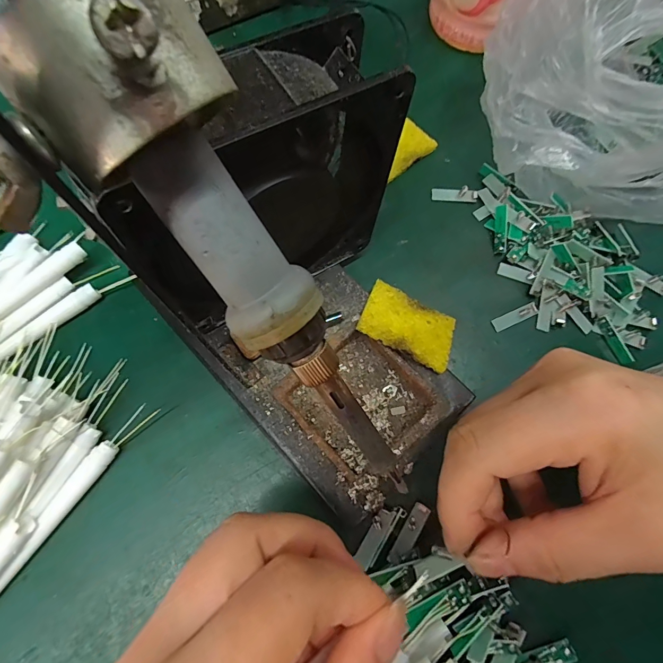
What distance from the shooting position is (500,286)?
0.257m

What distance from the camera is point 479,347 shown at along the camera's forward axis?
24.0 cm

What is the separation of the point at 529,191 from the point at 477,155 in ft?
0.169

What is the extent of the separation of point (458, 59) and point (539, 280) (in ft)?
0.691

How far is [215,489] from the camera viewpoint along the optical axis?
8.08 inches

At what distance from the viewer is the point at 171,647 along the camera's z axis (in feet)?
0.312

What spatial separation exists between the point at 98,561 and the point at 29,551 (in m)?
0.031

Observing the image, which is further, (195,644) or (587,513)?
(587,513)

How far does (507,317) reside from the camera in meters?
0.245

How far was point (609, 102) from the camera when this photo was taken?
0.193 m

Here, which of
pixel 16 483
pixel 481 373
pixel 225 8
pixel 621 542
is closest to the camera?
pixel 621 542

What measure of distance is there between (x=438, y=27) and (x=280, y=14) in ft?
0.446

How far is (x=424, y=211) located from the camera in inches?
10.75

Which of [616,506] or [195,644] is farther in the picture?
[616,506]

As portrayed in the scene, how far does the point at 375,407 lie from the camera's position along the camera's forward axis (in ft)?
0.716

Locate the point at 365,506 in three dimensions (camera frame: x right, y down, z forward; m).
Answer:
(0.017, 0.090, 0.195)

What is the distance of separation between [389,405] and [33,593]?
20.1 cm

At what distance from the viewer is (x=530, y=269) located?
255 mm

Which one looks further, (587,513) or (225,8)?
(225,8)

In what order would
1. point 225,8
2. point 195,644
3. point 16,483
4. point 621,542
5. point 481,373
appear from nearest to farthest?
point 195,644 < point 621,542 < point 16,483 < point 481,373 < point 225,8

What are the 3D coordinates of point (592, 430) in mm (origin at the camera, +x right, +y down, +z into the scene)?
(80, 31, 117)

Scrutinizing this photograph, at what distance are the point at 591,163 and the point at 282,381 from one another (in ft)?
0.698

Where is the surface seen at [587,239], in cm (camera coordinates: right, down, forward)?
(17.2, -6.2, 25.6)
